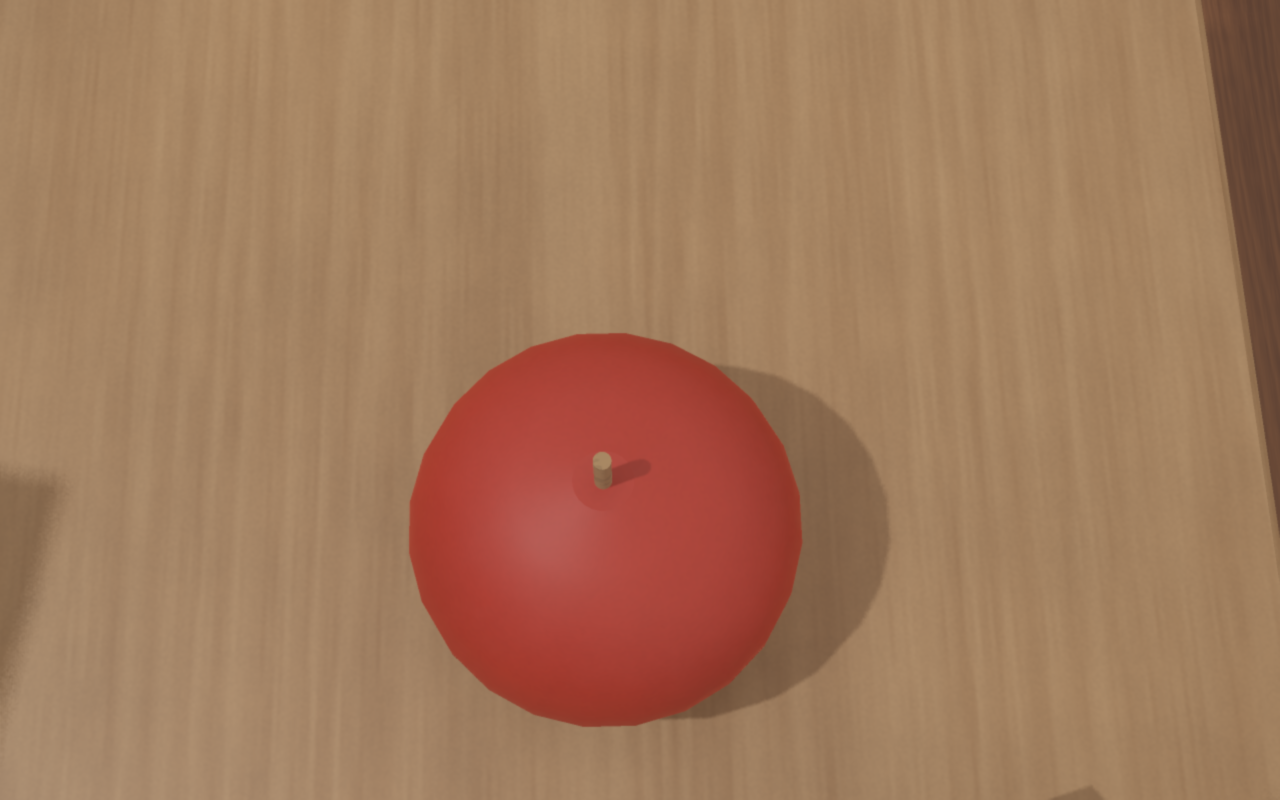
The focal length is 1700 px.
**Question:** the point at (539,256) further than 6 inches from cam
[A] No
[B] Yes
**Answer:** [B]

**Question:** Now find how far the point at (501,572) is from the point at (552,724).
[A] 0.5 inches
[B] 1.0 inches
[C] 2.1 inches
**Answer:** [C]

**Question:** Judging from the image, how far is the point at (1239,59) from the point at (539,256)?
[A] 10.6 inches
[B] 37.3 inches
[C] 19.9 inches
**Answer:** [B]

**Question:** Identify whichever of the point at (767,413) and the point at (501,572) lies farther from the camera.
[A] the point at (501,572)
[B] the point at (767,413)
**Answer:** [B]

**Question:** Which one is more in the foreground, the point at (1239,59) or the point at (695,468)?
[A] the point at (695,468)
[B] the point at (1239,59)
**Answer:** [A]

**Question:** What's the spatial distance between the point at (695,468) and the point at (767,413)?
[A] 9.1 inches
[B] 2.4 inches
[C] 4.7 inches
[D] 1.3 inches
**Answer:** [B]

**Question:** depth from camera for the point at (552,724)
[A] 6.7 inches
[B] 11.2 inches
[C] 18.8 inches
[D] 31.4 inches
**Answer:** [B]

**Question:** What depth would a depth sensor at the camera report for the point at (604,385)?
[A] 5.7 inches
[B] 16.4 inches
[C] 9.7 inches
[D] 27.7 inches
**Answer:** [C]

